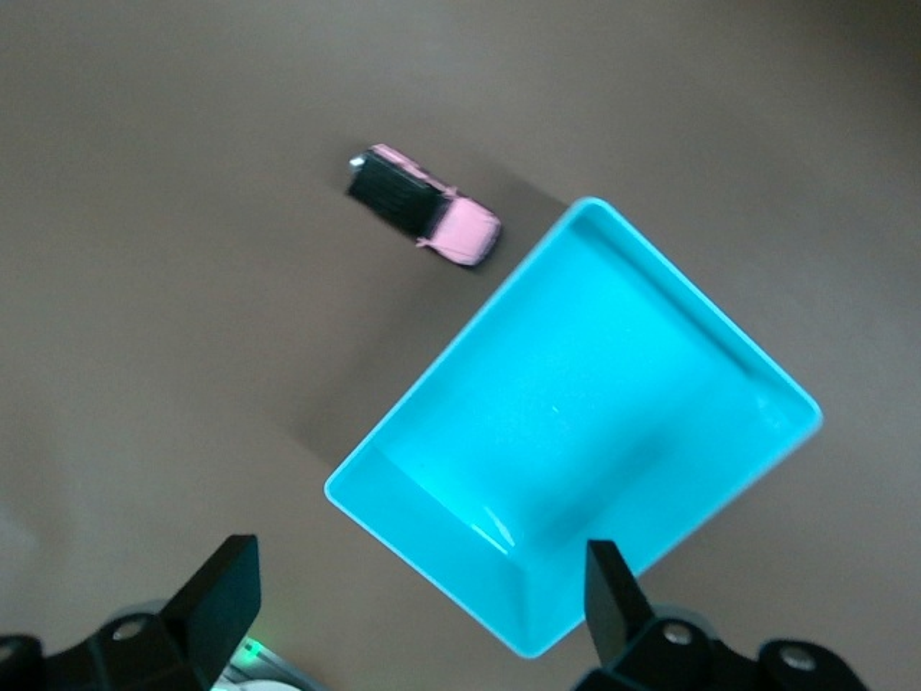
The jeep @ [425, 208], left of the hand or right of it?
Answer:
left
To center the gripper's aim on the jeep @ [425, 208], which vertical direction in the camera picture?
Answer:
up
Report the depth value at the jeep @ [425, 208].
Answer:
17.9 inches
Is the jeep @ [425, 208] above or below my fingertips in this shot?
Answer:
above
